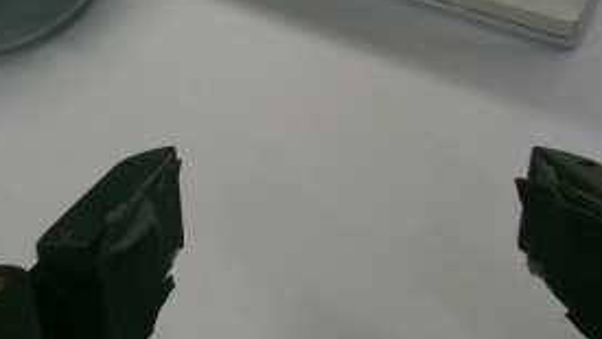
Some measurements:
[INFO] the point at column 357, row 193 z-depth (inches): 8
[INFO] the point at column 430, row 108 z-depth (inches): 9
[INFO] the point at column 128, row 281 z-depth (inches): 3
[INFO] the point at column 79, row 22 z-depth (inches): 12
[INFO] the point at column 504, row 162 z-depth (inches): 8
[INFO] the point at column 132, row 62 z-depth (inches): 11
